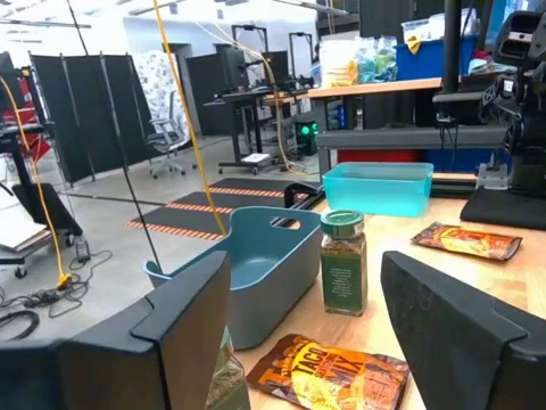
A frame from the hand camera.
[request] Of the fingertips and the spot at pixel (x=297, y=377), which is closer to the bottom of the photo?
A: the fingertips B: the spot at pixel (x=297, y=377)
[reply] B
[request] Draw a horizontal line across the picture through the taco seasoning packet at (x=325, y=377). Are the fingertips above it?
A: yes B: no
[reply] A
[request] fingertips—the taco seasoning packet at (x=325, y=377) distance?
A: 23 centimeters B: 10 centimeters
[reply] A
